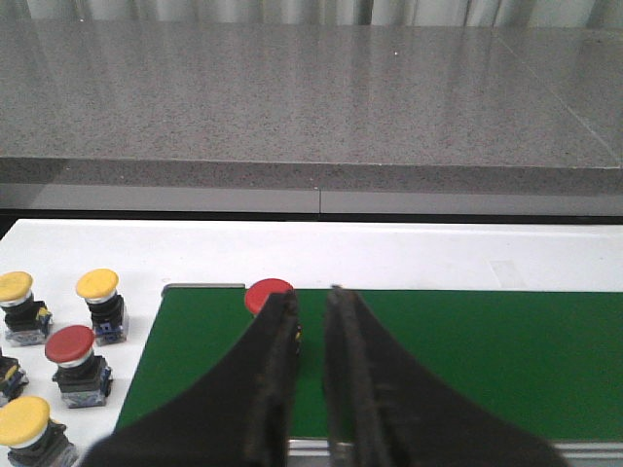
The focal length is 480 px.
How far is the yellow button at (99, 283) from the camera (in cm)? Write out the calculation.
True size: about 3.6 cm
Edge pixels: (77, 283), (117, 283)
Size in the image = 117 - 77 = 40 px
Depth = focal length * true size / size in the image = 480 * 3.6 / 40 = 43.2 cm
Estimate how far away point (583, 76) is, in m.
0.864
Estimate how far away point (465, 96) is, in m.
0.777
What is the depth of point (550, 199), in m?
0.641
